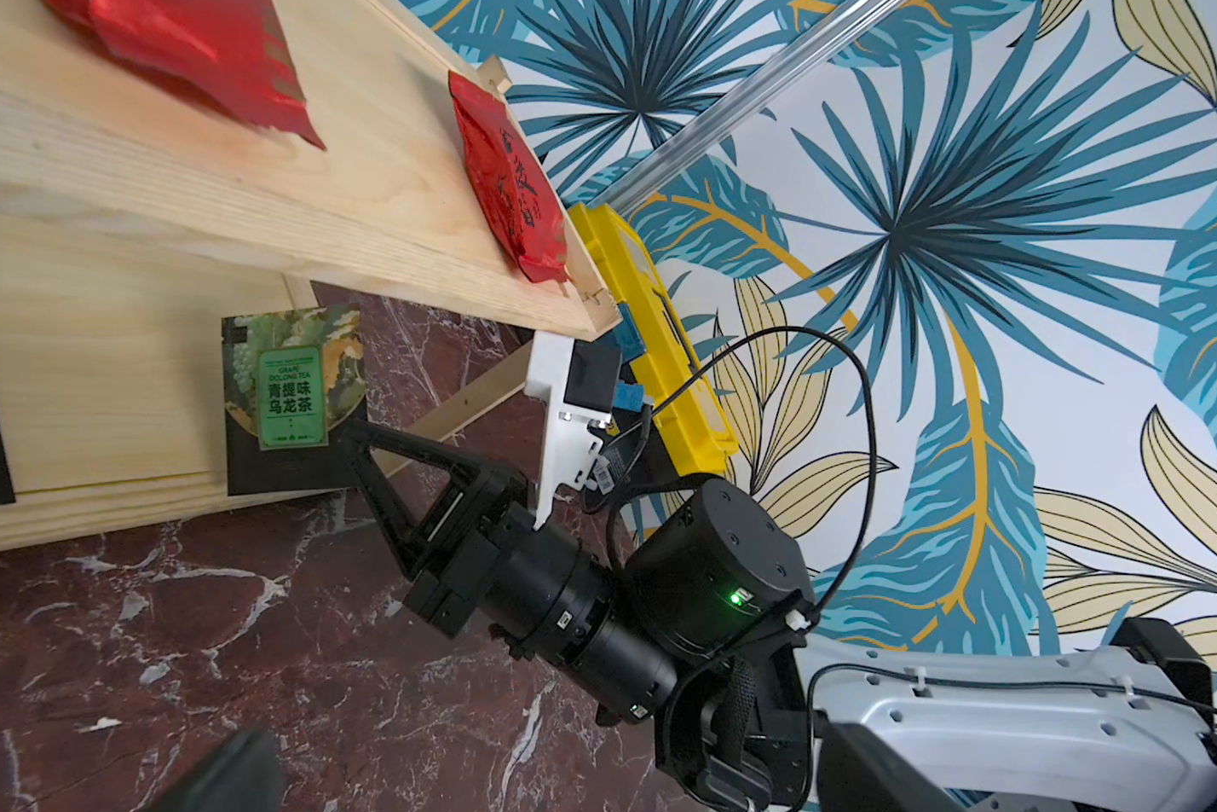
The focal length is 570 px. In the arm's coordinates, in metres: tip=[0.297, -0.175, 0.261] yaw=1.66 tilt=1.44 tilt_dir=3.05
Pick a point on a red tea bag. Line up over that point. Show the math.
Red tea bag: at (505, 172)
Spot straight below the gripper: below the image
Error right in the image ≈ -0.022 m
Error up in the image ≈ 0.240 m
Image right, in the arm's axes = (cos(yaw), sin(yaw)) = (cos(1.66), sin(1.66)) = (-0.089, 0.996)
Image up, in the arm's axes = (-sin(yaw), cos(yaw)) = (-0.996, -0.089)
Move = error right × image right + error up × image up = -0.022 × (-0.089, 0.996) + 0.240 × (-0.996, -0.089) = (-0.237, -0.043) m
New position = tip + move = (0.297, -0.175) + (-0.237, -0.043) = (0.060, -0.218) m
Length of the move = √((-0.237)² + (-0.043)²) = 0.241 m
Lined up already (within 0.02 m)? 0.241 ≥ 0.02, so no
